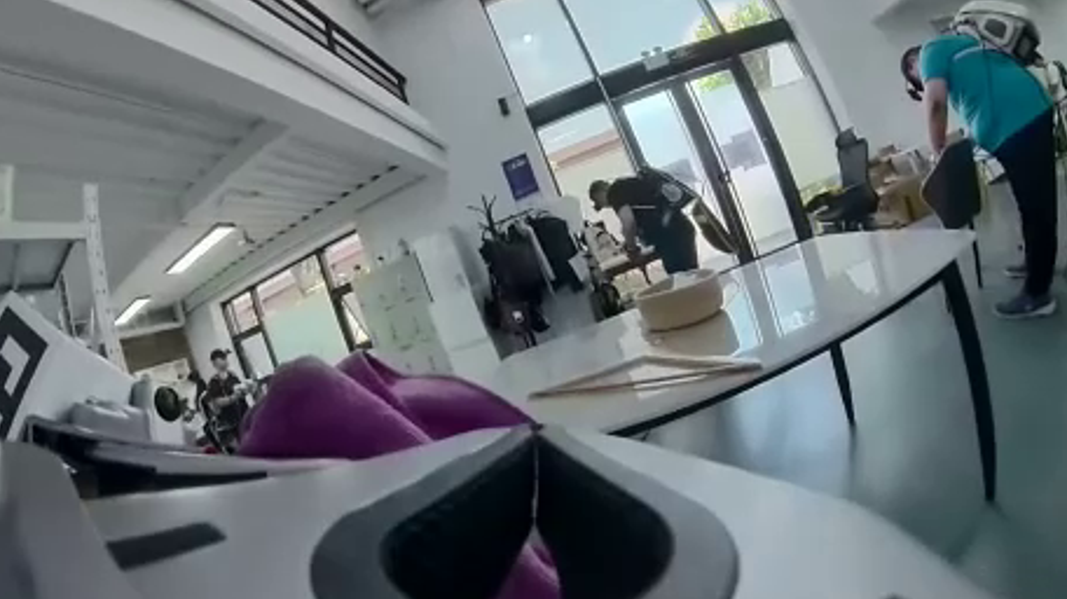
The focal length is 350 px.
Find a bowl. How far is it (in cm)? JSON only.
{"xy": [684, 303], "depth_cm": 76.0}
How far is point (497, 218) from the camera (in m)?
3.875
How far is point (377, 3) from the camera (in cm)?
376.6
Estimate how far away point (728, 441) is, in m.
1.425
